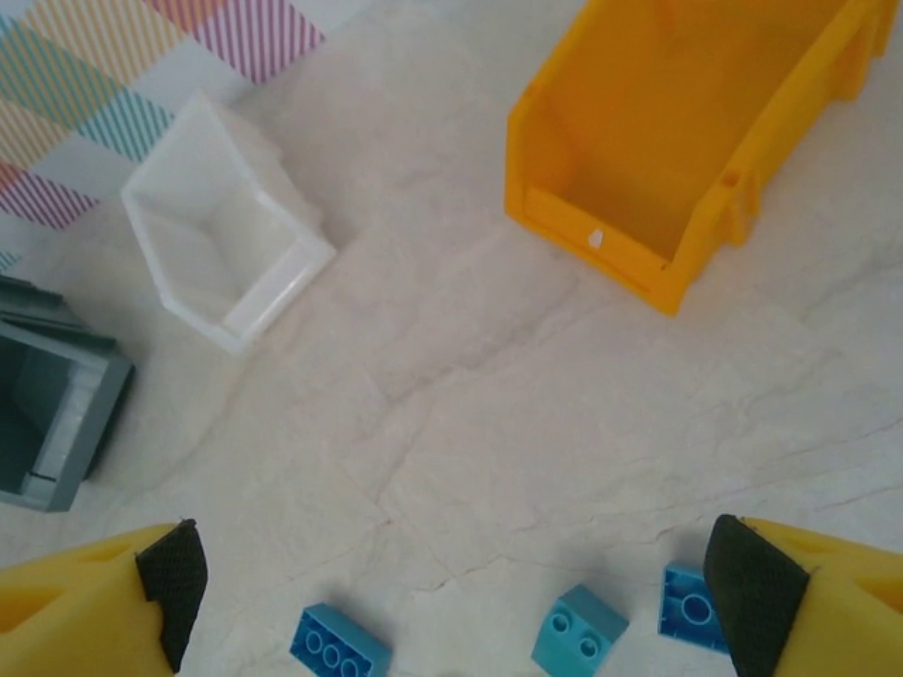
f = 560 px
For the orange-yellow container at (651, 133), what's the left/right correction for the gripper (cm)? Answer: 12.1 centimeters to the right
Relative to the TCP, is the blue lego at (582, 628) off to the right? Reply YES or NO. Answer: YES
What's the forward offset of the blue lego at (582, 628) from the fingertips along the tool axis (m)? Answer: 0.109 meters
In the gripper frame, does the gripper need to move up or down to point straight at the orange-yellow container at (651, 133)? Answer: up
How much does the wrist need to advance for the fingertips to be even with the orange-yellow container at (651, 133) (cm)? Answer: 28.4 centimeters
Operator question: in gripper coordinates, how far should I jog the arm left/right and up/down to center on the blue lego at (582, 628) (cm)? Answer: 6.4 centimeters to the right, 16.9 centimeters down
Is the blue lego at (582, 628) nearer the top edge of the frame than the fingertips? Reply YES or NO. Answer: NO
